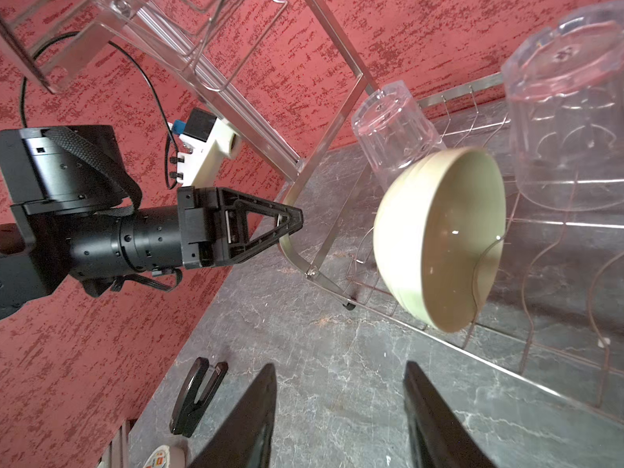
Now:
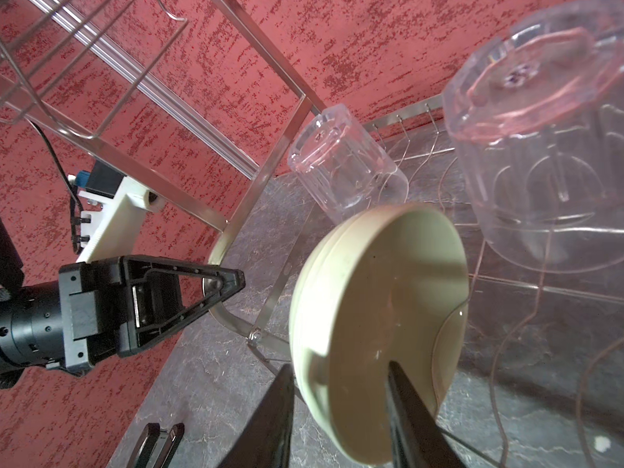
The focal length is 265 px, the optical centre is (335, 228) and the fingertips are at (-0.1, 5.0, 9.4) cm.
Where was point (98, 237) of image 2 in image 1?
[195, 172]
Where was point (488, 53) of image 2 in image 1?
[538, 39]
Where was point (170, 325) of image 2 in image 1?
[252, 245]
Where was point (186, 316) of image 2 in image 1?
[263, 240]
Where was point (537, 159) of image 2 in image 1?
[572, 117]
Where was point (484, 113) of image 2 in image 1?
[536, 80]
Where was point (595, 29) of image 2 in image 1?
[622, 21]
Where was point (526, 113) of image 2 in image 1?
[569, 77]
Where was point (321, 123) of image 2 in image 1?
[381, 97]
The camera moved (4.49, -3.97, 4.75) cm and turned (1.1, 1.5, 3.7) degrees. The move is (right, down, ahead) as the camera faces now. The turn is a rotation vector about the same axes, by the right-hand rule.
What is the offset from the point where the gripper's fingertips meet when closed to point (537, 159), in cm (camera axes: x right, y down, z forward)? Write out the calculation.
Match in image 1: (572, 117)
Lens distortion: small, but non-square pixels can throw off triangulation
Depth ≈ 10.5 cm
Right of the camera ≈ 8.0 cm
Down from the camera ≈ -2.5 cm
Offset = (right, down, depth) - fingertips = (8.0, -2.5, 10.5) - (-0.1, 5.0, 9.4) = (8.1, -7.5, 1.1) cm
Is that point where the fingertips would close? no
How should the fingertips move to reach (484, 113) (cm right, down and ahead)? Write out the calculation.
Match in image 1: (536, 80)
Lens distortion: small, but non-square pixels can throw off triangulation
Depth ≈ 11.2 cm
Right of the camera ≈ 6.3 cm
Down from the camera ≈ -4.5 cm
Offset = (right, down, depth) - fingertips = (6.3, -4.5, 11.2) - (-0.1, 5.0, 9.4) = (6.4, -9.5, 1.8) cm
Is that point where the fingertips would close? no
